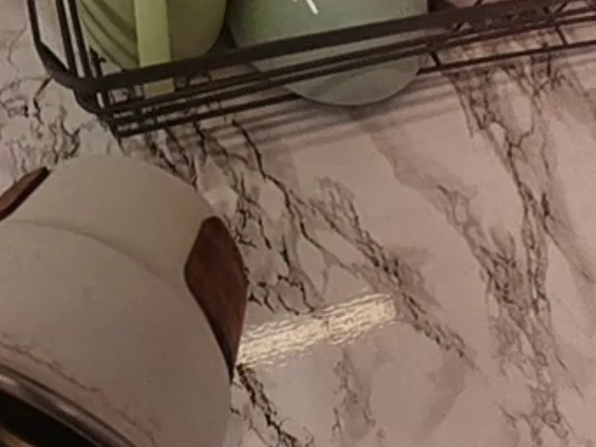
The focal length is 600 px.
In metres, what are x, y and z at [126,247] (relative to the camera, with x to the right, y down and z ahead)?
(-0.030, 0.004, 0.102)

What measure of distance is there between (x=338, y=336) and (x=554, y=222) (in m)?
0.151

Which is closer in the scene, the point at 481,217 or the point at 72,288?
the point at 72,288

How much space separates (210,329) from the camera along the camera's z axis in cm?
10.4

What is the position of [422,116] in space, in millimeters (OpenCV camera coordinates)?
(74, -62, 347)

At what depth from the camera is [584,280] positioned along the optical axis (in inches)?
13.28

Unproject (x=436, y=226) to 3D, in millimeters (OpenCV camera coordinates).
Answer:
(77, 2, 330)

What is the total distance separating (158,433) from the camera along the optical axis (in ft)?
0.250

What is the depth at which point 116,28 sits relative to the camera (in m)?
0.256

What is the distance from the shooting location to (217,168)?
1.042 ft

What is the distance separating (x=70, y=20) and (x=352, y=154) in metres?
0.184

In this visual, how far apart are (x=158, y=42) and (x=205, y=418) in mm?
185

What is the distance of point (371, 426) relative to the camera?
29.5 centimetres

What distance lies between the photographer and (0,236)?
0.295 feet

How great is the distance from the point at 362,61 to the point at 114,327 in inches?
9.34

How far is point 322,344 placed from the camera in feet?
0.990

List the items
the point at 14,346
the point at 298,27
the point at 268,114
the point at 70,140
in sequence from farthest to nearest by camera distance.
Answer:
the point at 268,114 → the point at 70,140 → the point at 298,27 → the point at 14,346

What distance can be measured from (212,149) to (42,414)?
218mm

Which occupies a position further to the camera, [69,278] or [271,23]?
[271,23]

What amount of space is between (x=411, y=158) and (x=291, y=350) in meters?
0.127

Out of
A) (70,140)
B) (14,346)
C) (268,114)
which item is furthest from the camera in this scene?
(268,114)

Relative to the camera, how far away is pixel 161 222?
116 mm
